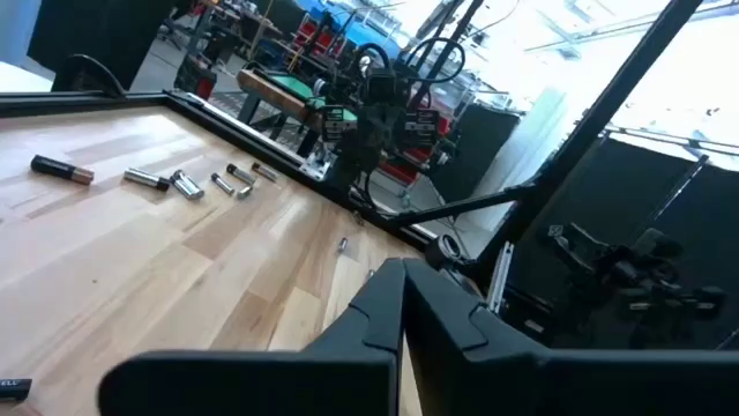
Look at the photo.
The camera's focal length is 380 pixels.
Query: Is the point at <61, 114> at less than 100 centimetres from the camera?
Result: yes
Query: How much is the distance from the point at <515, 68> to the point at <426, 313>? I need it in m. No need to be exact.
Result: around 5.50 metres
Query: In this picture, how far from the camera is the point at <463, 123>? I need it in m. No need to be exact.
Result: around 4.87 metres
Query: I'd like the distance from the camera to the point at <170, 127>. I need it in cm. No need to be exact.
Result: around 63 centimetres
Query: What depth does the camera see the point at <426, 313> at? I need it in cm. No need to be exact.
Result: around 8 centimetres
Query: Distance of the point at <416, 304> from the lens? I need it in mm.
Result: around 86 millimetres
